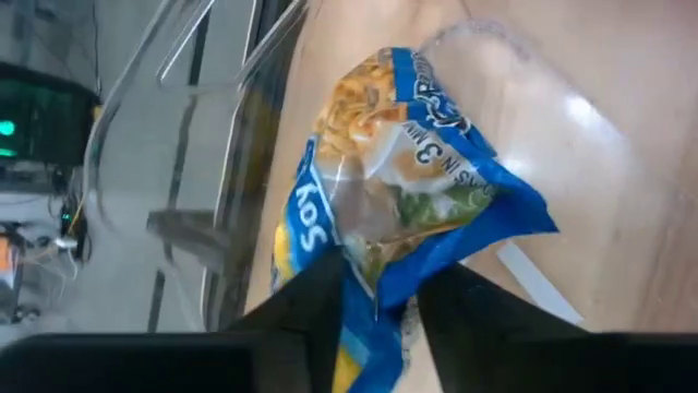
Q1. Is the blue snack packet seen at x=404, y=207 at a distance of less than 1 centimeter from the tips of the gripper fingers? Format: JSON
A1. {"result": false}

